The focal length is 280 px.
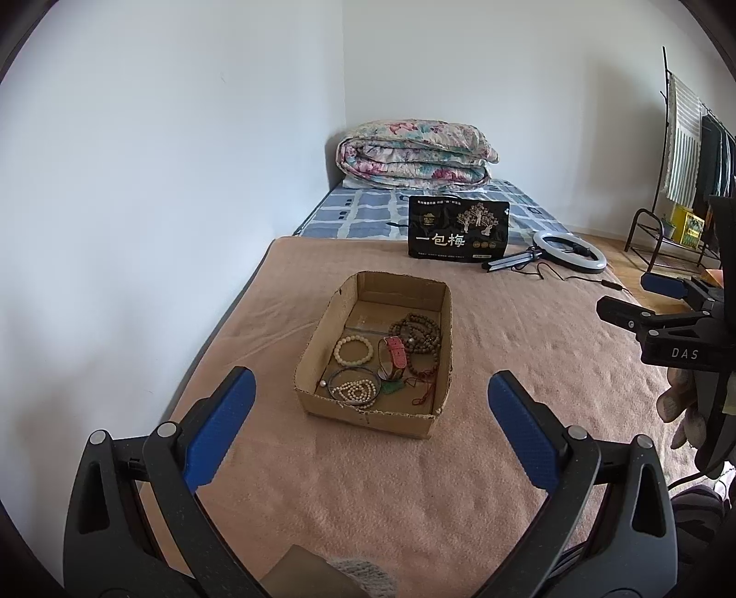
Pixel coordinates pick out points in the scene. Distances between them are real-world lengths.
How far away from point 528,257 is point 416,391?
0.49m

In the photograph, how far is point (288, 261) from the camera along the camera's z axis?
0.65 m

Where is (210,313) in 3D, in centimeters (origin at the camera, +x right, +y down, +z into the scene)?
(-29.0, 4.3, 46.0)

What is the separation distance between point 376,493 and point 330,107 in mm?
1404

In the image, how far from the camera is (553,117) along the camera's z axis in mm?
1293

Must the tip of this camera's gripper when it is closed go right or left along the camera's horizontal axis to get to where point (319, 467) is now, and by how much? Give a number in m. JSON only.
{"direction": "left", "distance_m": 0.057}

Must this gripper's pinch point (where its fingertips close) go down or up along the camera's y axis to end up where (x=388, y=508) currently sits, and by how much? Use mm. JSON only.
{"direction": "down", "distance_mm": 195}

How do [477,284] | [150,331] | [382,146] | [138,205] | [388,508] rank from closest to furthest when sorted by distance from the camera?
[388,508] → [138,205] → [150,331] → [477,284] → [382,146]

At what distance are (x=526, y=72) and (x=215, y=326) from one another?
201.8cm

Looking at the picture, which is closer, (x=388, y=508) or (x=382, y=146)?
(x=388, y=508)

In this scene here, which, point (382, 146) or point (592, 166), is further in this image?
point (592, 166)

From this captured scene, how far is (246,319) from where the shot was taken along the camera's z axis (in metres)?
0.48

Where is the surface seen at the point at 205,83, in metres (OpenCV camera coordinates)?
(-0.284, -0.358, 0.331)

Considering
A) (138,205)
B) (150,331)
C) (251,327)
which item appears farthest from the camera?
(251,327)

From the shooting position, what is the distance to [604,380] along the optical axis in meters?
0.33

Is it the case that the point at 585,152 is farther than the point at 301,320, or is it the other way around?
the point at 585,152

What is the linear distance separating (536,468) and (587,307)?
60.4cm

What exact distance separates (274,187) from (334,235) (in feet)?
0.73

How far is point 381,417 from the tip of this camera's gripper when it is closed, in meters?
0.18

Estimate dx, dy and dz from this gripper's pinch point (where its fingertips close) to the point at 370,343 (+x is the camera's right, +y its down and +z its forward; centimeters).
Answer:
(0.3, 4.8, 29.7)

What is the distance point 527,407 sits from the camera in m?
0.08

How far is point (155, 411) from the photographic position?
29.7 cm

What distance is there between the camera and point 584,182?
58.59 inches

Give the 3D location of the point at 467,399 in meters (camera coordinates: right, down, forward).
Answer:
(0.132, 0.147, 0.345)

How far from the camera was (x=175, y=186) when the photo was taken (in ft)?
1.10

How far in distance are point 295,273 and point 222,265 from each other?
168mm

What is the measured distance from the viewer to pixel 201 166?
1.278ft
